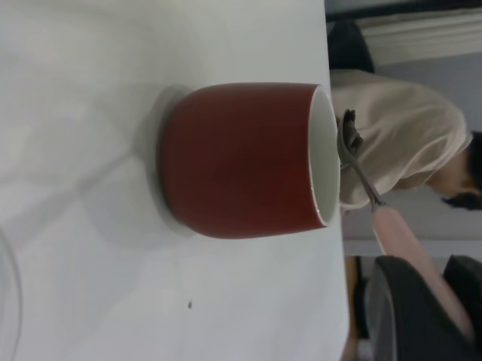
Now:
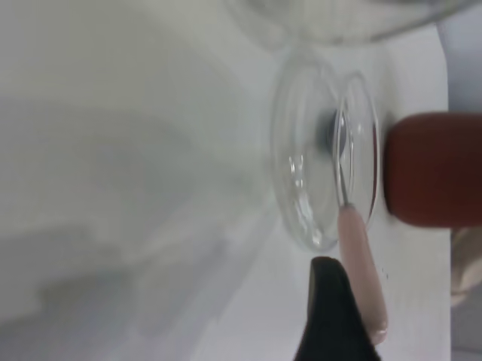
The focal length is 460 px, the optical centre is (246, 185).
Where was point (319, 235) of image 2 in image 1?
out of view
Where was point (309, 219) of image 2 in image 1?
out of view
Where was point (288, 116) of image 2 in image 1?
out of view
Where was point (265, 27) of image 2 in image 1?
out of view
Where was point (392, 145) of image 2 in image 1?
[164, 140]
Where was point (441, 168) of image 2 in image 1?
[222, 174]
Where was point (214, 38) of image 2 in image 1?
out of view
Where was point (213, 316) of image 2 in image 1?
out of view
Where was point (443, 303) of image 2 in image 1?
[326, 237]
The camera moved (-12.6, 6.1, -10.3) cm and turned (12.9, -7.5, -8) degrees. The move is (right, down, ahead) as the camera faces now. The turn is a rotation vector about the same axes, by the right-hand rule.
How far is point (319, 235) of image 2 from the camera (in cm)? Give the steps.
In image 1: out of view, so can't triangulate
Depth ~ 24.4 cm
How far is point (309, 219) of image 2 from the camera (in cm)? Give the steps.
In image 1: out of view, so can't triangulate
Depth ~ 23.2 cm
